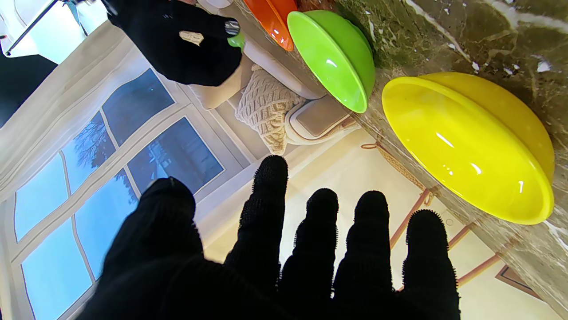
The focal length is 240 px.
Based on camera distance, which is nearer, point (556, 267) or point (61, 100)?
point (556, 267)

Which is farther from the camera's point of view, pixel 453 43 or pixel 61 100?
pixel 61 100

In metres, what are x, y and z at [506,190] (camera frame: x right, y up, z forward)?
(0.181, -0.022, 0.199)

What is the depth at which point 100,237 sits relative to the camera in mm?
638

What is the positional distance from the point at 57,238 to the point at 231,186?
1.803ft

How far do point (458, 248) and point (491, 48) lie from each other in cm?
49.1

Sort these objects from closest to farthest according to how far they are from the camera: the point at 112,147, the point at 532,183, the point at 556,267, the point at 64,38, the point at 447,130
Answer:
the point at 532,183, the point at 447,130, the point at 556,267, the point at 112,147, the point at 64,38

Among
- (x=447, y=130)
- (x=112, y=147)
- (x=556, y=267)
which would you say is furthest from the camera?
(x=112, y=147)

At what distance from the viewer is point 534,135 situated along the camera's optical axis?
142 millimetres

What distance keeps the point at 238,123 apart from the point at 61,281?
0.625 metres

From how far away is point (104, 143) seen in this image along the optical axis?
73.5cm

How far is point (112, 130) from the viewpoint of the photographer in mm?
742

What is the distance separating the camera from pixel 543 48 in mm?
132

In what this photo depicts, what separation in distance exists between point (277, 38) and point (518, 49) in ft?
1.082

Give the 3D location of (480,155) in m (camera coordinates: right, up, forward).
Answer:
(0.173, 0.008, 0.216)

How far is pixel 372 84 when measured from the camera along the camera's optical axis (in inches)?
11.24

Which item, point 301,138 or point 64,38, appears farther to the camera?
point 64,38

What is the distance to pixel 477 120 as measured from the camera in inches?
7.88

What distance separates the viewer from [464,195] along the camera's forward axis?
0.231m

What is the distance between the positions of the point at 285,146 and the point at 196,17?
1.256 ft

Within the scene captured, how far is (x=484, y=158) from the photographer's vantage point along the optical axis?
0.702 ft

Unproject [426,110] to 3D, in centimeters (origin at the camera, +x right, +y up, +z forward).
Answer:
(12.8, 4.9, 22.3)

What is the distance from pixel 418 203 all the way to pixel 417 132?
0.363 meters
